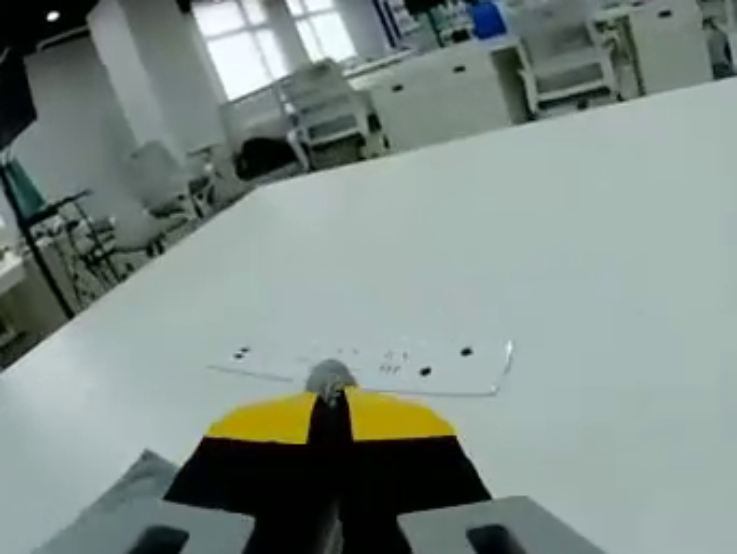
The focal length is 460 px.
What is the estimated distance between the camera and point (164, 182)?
326.3cm

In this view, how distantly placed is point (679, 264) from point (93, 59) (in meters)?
5.67

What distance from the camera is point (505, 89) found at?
232.1 centimetres

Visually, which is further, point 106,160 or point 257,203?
point 106,160

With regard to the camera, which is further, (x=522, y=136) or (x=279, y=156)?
(x=279, y=156)

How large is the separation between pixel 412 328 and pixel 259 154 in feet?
7.94

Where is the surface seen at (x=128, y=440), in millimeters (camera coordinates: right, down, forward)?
(-215, 163, 367)

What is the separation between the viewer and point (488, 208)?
542 mm

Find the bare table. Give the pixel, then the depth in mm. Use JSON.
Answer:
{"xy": [638, 313], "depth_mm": 292}

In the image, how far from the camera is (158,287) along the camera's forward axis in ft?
2.37

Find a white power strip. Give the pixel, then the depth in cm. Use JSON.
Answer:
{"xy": [371, 371], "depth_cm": 36.3}

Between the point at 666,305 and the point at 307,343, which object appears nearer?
the point at 666,305

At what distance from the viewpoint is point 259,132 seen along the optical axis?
9.363ft

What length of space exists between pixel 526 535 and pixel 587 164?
0.57 metres

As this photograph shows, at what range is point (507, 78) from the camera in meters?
2.33

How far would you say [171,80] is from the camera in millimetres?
3960

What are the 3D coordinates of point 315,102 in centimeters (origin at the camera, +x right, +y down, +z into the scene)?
(-32.6, -110.4, 274.3)

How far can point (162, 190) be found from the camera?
10.766ft

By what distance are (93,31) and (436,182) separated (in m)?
4.90
